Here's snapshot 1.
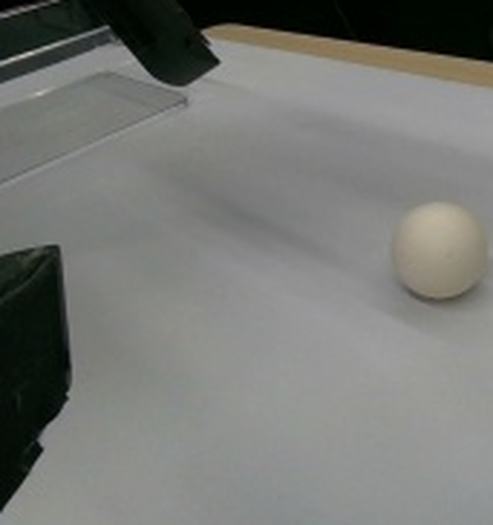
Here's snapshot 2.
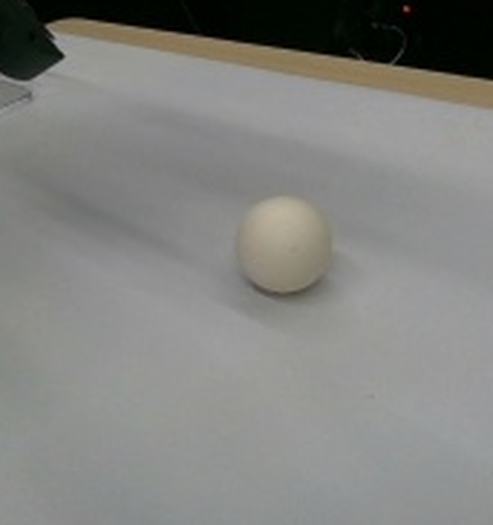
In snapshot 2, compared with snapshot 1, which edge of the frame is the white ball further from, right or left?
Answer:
right
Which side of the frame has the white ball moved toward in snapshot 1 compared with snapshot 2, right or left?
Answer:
right
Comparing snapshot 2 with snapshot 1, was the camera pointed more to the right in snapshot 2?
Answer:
yes
